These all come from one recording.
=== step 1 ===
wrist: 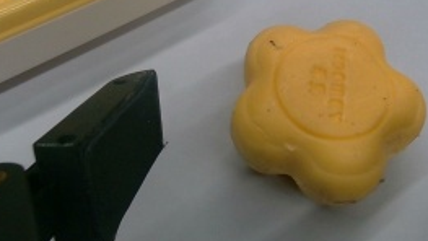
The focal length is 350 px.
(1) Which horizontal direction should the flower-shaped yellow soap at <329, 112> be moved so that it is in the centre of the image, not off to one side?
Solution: Left
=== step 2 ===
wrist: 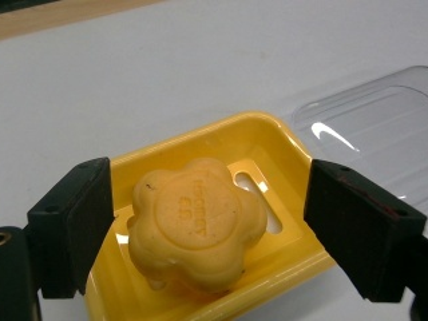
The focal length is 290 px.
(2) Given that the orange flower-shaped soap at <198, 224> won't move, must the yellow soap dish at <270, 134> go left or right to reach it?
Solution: Left
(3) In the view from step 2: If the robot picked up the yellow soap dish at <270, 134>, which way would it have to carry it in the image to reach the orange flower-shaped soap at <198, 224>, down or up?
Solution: Down
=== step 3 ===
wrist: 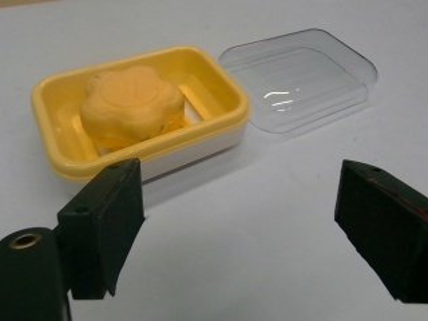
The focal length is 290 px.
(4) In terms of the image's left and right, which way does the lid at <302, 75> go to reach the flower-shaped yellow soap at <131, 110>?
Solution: Left
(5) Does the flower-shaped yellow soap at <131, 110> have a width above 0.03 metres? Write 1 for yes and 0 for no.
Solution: 1
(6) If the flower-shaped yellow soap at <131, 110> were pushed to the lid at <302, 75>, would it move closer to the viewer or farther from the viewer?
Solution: Farther
